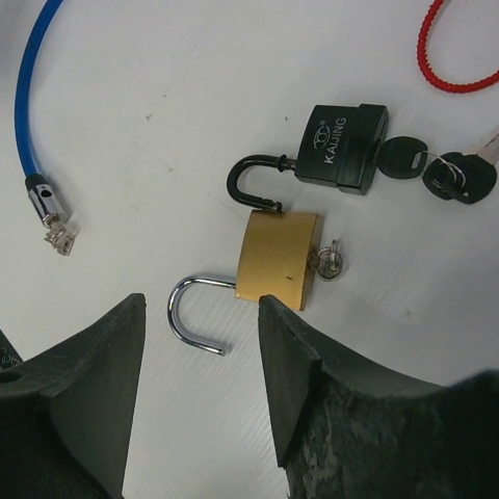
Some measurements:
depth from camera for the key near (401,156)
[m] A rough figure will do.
Maybe 0.25 metres.
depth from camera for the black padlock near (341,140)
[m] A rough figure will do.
Maybe 0.26 metres.
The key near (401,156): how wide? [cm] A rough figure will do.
3 centimetres
